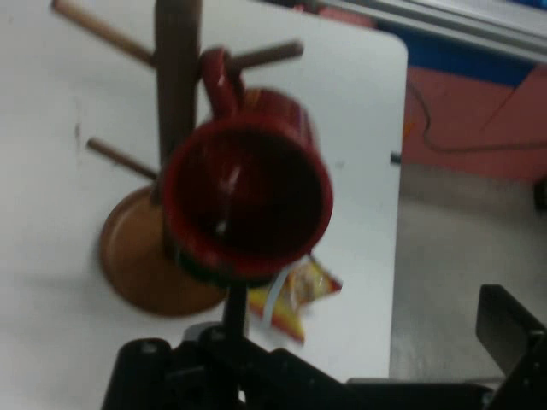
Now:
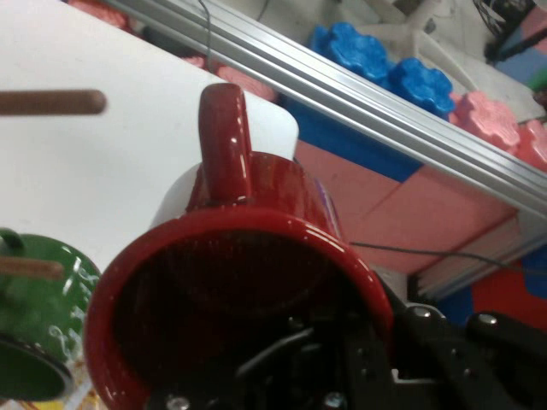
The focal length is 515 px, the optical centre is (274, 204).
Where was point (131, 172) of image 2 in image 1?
hidden
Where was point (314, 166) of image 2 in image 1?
[423, 88]
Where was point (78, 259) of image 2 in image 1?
hidden
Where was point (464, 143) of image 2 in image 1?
out of view
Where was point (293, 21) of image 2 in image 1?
out of view
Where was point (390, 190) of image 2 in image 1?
[503, 98]
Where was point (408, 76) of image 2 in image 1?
out of view
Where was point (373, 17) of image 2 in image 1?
out of view
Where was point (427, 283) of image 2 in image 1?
out of view
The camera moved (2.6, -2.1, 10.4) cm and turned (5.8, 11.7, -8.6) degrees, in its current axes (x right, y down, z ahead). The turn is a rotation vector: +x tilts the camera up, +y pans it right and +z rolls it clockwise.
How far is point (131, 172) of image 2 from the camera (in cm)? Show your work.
In image 1: hidden, so can't triangulate
Depth by eye ≈ 53.2 cm
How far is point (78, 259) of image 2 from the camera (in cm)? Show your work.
In image 1: hidden, so can't triangulate
Depth by eye ≈ 35.8 cm
